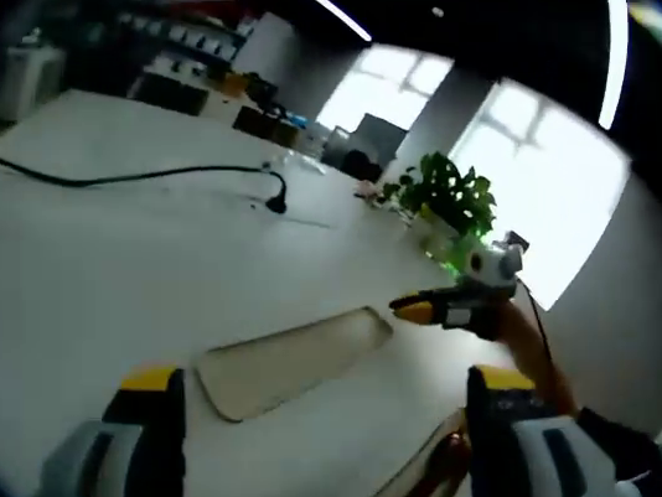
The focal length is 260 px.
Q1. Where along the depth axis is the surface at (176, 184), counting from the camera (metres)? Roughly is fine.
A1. The depth is 0.31 metres.

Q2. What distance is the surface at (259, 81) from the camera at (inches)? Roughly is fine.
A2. Maybe 108 inches.

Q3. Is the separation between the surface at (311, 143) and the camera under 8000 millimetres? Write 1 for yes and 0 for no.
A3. 1

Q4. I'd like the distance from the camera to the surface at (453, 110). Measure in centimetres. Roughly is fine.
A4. It's 235 centimetres away.

